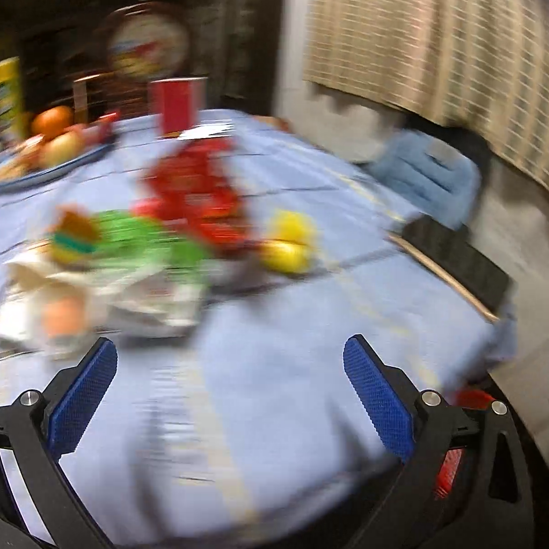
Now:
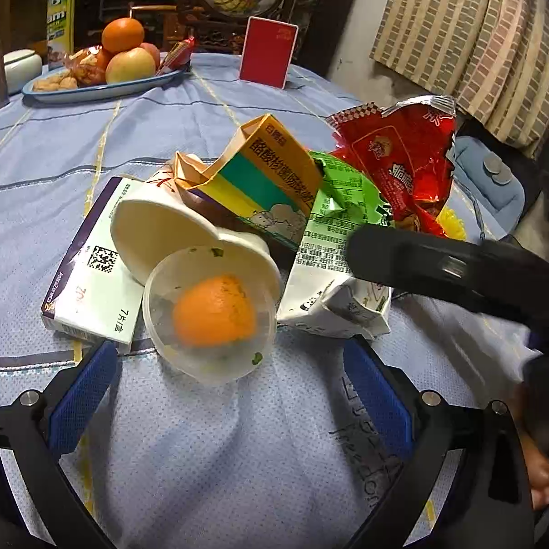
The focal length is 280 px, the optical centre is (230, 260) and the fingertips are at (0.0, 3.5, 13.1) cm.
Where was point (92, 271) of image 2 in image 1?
[12, 307]
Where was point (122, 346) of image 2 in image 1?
[26, 347]
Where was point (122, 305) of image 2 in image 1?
[24, 323]
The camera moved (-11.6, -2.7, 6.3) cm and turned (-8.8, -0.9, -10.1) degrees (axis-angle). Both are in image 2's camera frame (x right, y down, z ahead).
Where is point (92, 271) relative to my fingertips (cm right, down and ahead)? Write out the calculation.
Match in image 1: (12, 307)
Lens distortion: too large to triangulate
Estimated depth ≈ 12.0 cm
Right of the camera ≈ -6.5 cm
Down from the camera ≈ 0.5 cm
From the fingertips = (right, down, depth) - fingertips = (-6.5, 0.5, 12.0) - (0.0, 3.5, 13.1) = (-6.5, -3.0, -1.1) cm
Between the fingers? no
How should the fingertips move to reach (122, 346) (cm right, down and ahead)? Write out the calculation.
Match in image 1: (26, 347)
Lens distortion: too large to triangulate
Estimated depth ≈ 11.2 cm
Right of the camera ≈ -4.7 cm
Down from the camera ≈ 3.8 cm
From the fingertips = (right, down, depth) - fingertips = (-4.7, 3.8, 11.2) - (0.0, 3.5, 13.1) = (-4.7, 0.3, -1.9) cm
Between the fingers? maybe
